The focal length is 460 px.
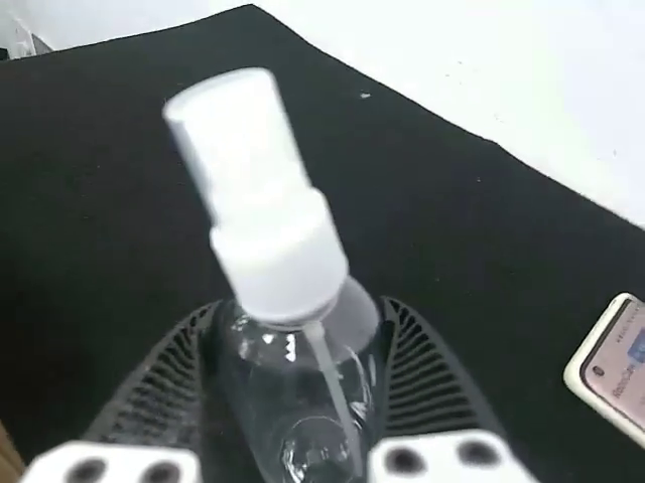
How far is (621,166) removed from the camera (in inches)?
12.24

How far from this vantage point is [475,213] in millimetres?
271

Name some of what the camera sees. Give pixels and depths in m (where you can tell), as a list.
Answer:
- clear plastic bottle (303, 401)
- black table cloth (100, 151): 0.256 m

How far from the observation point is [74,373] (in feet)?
0.571

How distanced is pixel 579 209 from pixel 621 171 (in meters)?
0.048

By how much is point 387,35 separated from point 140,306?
0.301 metres

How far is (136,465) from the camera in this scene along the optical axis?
0.247ft

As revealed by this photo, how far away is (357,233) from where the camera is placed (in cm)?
24.3

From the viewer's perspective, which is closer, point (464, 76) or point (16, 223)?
point (16, 223)

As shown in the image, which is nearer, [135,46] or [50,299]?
[50,299]

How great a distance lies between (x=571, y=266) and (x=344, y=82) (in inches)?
7.99

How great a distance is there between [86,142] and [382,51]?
0.248m

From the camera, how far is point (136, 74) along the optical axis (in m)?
0.310

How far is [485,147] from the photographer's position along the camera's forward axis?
1.057 ft

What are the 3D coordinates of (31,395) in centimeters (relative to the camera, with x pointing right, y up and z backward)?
(-10.3, -5.8, -16.6)

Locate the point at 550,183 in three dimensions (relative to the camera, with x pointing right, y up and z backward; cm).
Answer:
(15.9, 3.6, -31.2)

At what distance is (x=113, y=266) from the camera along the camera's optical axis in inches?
8.18

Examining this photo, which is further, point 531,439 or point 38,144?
point 38,144
